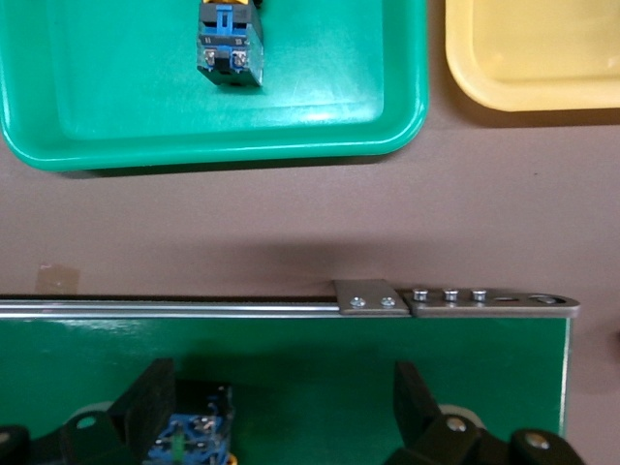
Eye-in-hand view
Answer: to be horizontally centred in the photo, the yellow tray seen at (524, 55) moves left.
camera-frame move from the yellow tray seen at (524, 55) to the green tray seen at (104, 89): 26.4 centimeters to the left, 1.5 centimeters down and 1.5 centimeters forward
